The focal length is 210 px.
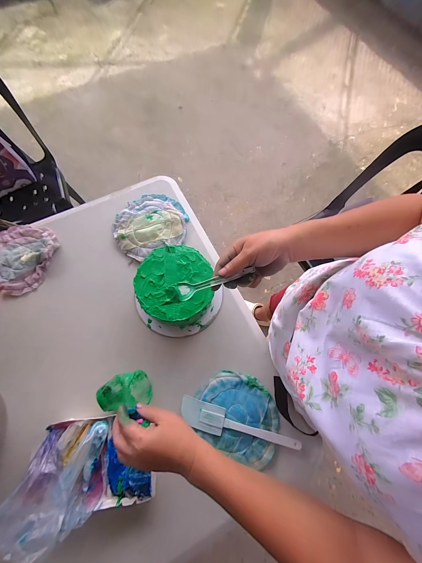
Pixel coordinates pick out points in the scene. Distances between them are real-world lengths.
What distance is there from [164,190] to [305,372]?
1.736ft

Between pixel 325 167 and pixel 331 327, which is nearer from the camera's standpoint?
pixel 331 327

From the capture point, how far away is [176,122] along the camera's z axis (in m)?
1.599

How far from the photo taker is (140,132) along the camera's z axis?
1578 millimetres

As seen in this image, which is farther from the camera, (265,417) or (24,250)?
(24,250)

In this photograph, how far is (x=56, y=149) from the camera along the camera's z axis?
1418 millimetres

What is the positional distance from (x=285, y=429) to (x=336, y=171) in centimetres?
165.0

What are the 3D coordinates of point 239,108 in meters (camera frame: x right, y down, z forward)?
(0.220, -1.315, 1.623)

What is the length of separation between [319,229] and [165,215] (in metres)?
0.360

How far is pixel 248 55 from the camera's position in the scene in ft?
6.223

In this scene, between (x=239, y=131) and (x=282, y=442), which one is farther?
(x=239, y=131)

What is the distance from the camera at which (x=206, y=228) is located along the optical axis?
134.0cm

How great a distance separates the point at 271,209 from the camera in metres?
1.407

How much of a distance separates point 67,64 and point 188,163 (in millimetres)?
1317

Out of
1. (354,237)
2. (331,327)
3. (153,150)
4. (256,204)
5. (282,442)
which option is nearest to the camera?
(331,327)

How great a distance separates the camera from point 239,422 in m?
0.404

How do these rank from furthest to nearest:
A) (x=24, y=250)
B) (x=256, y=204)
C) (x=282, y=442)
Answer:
(x=256, y=204) > (x=24, y=250) > (x=282, y=442)

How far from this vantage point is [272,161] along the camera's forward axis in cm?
151.8

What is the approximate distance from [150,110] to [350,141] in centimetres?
151.1

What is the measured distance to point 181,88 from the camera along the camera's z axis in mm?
1581

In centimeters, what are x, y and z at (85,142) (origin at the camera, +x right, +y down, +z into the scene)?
(-87.5, -96.6, 148.9)

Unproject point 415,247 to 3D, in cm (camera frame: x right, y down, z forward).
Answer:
(18.4, -3.1, 19.2)

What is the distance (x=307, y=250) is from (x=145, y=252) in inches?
13.89
